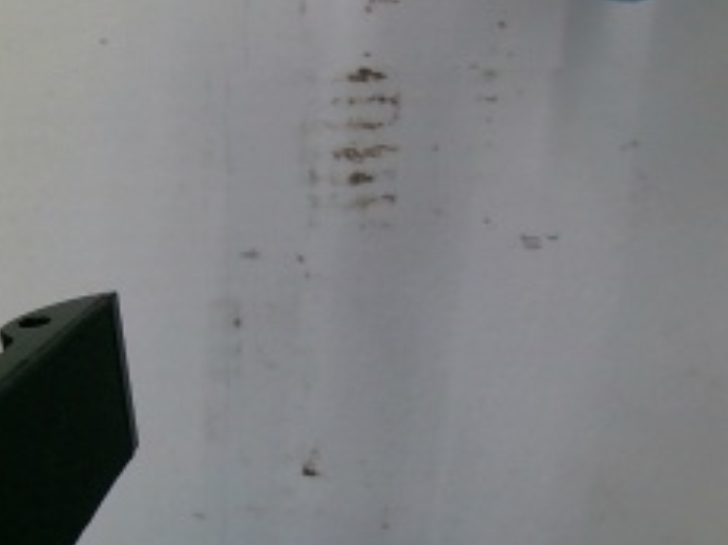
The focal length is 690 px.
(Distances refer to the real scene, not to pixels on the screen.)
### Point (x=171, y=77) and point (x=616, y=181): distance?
8.0 in

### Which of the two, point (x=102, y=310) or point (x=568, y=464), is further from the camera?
point (x=568, y=464)

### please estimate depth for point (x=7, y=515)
2.8 in

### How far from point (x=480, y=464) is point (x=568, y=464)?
1.5 in

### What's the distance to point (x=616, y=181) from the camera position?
11.5 in

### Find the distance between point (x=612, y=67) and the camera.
11.5 in

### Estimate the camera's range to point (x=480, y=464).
11.9 in

